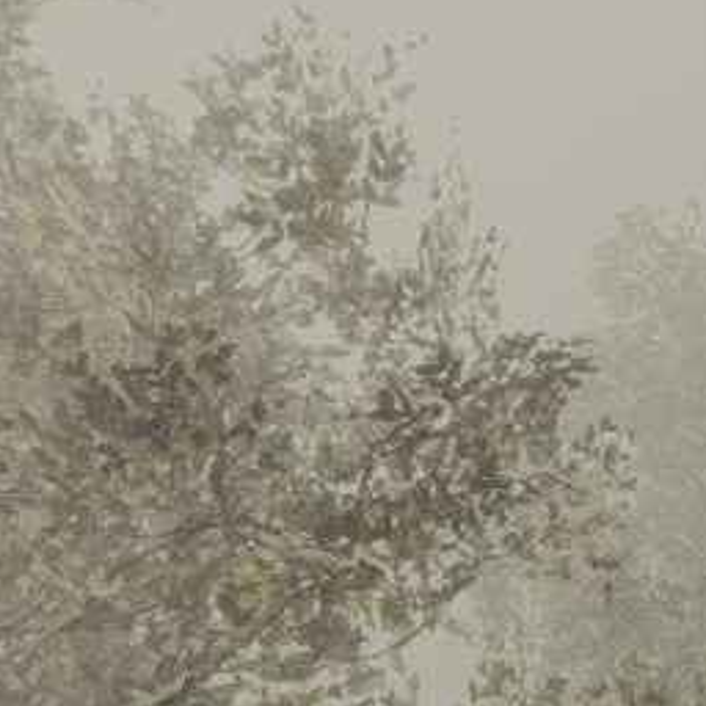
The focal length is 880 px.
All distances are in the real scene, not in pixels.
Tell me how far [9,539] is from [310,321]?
100 inches

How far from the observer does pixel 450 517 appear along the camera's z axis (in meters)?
6.23

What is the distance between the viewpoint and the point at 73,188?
636cm

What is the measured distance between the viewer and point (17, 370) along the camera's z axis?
23.2 ft

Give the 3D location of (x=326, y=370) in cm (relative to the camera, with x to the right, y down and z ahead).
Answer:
(-14, 17, 625)

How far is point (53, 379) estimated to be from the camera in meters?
7.31

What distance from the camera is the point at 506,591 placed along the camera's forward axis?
55.5 feet

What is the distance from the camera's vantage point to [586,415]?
1820cm

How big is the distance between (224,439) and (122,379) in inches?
24.1

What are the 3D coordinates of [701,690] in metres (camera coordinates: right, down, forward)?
(2.27, 2.19, 5.20)

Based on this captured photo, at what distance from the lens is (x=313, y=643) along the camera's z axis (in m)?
6.61

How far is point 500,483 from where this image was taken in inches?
219

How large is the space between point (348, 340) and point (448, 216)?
1099 millimetres

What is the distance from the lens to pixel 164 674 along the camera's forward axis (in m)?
6.46

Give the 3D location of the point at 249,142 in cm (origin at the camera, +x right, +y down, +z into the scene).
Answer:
(-73, -155, 745)

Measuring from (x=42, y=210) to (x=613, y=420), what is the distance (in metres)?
13.8
